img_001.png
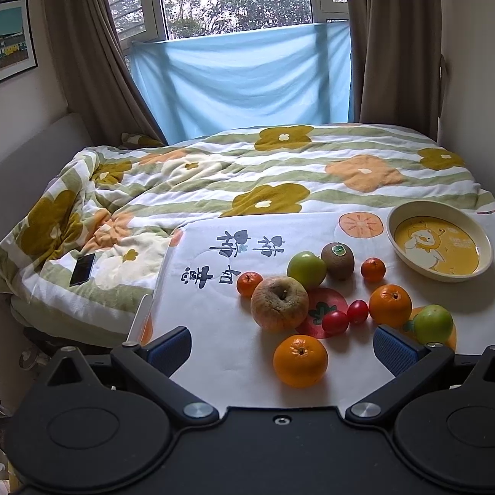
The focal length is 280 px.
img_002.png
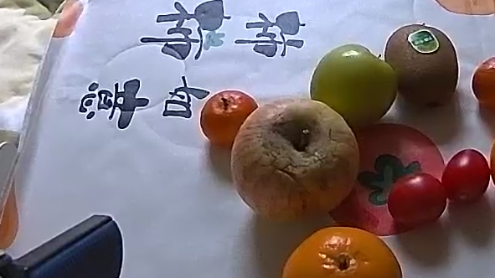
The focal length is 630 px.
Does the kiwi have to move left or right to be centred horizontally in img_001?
left
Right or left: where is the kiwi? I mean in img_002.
right
